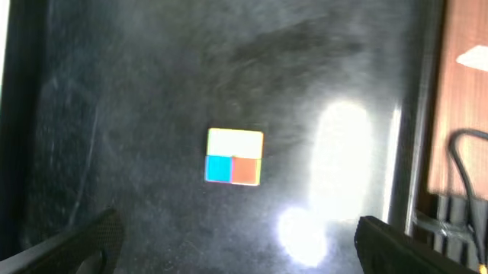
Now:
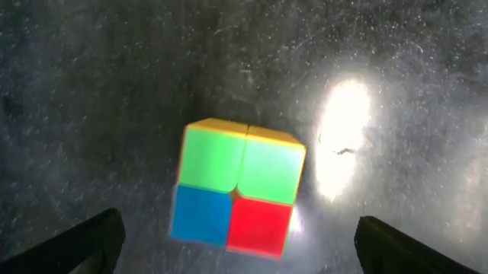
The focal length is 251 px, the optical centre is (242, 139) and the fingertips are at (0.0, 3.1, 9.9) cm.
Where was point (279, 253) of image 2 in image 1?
[255, 182]
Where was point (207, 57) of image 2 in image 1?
[214, 98]
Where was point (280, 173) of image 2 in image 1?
[253, 145]
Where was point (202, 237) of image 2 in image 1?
[220, 178]
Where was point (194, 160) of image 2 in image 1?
[214, 143]
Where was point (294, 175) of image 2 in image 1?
[259, 145]
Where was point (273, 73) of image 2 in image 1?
[250, 103]
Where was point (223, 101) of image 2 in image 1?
[225, 120]
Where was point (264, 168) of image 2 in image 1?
[245, 144]
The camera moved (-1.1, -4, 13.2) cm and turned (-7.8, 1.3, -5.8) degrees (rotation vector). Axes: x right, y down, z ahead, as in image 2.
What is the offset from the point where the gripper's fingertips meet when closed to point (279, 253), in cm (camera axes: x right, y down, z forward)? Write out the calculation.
In image 1: (255, 182)
Lens distortion: small
Corrected for the turn = (255, 182) rotated by (7.8, -1.3, 5.8) degrees = (247, 148)
Parallax in y = 148 - 253 = -105 px
Pixels from centre = 148 - 139 = 9 px
Depth = (focal length × move down - pixels from centre × move ahead) / parallax = (251 × (-4) - 9 × 13.2) / (-105) = (-1004 - 118.8) / (-105) = -1122.8 / (-105) = 10.7 cm
Right of the camera = (x - centre x) × depth / focal length = (279 - 242) × 10.7 / 251 = 1.6 cm
Down from the camera = (y - centre y) × depth / focal length = (253 - 139) × 10.7 / 251 = 4.9 cm
Offset = (right, down, depth) - fingertips = (1.6, 4.9, 10.7) - (0.0, 3.1, 9.9) = (1.6, 1.8, 0.8) cm
Between the fingers? no
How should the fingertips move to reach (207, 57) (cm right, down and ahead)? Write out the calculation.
In image 1: (214, 98)
Lens distortion: small
Corrected for the turn = (214, 98) rotated by (7.8, -1.3, 5.8) degrees = (213, 59)
Parallax in x = 213 - 207 = 6 px, too small to triangulate
Estimated depth ≈ 14.9 cm
Right of the camera = (x - centre x) × depth / focal length = (207 - 242) × 14.9 / 251 = -2.1 cm
Down from the camera = (y - centre y) × depth / focal length = (57 - 139) × 14.9 / 251 = -4.9 cm
Offset = (right, down, depth) - fingertips = (-2.1, -4.9, 14.9) - (0.0, 3.1, 9.9) = (-2.1, -8.0, 5.0) cm
Between the fingers? no
